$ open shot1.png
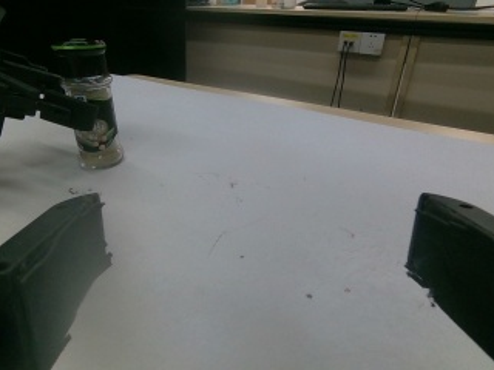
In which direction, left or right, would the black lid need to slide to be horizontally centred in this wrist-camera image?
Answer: right
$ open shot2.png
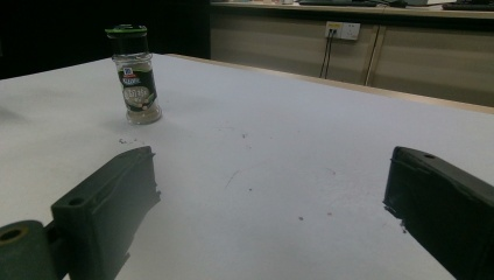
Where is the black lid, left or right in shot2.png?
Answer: left
